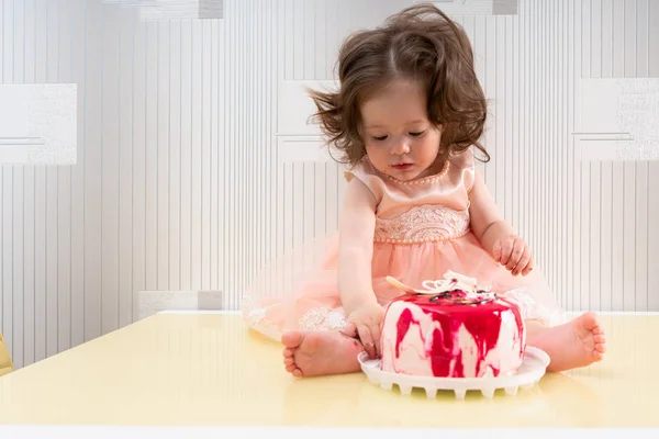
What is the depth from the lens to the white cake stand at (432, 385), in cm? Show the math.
Opposite edges: (361, 369), (550, 362)
Actual size across the line of sight ≈ 20.0 cm
Size in the image = √((550 - 361)² + (369 - 362)²) = 189 px
Focal length ≈ 670 px
Distance = focal length × actual size / size in the image = 670 × 20.0 / 189 = 70.9 cm
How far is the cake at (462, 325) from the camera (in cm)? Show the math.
Opposite edges: (381, 327), (525, 327)
Actual size across the line of sight ≈ 15.3 cm
Size in the image = 525 - 381 = 144 px
Distance = focal length × actual size / size in the image = 670 × 15.3 / 144 = 71.2 cm
